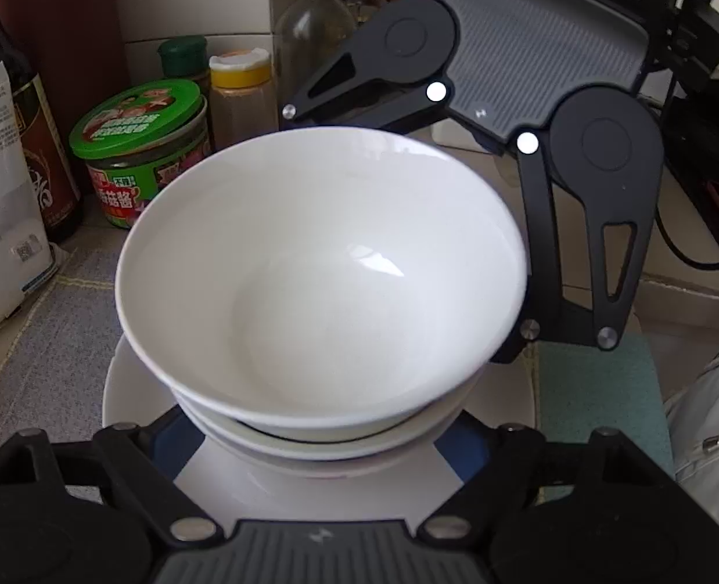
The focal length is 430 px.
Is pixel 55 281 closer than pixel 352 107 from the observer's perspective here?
No

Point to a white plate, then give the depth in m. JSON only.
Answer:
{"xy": [134, 392], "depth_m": 0.161}

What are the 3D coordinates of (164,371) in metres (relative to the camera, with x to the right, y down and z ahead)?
(-0.040, 0.016, 0.082)

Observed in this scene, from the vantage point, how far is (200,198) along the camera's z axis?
13.0 centimetres

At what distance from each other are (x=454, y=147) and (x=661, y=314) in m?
0.247

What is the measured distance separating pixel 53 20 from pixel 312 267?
27.9 centimetres

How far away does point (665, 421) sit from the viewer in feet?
0.677

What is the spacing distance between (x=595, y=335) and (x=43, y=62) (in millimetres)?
359

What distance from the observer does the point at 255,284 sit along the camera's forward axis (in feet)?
0.476

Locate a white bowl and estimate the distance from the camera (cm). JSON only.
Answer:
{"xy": [320, 281], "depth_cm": 15.1}

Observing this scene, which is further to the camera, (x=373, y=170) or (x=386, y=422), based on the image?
(x=373, y=170)

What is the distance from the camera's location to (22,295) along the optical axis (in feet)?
0.729

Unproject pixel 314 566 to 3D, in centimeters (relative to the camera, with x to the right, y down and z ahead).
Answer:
(-0.5, 3.7, 5.0)

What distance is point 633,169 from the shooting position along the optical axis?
4.47 inches

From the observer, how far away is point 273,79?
0.302 m

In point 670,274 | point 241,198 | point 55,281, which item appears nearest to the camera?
point 241,198

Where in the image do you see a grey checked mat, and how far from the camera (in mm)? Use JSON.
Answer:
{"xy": [53, 328], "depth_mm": 222}

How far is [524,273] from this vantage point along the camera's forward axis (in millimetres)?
99

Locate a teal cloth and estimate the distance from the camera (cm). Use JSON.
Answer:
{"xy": [599, 392], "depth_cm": 22.0}

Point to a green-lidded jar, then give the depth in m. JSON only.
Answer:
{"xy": [140, 154], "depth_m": 0.240}

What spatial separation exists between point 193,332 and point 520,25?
0.149 meters

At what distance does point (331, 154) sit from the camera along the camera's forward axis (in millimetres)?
142
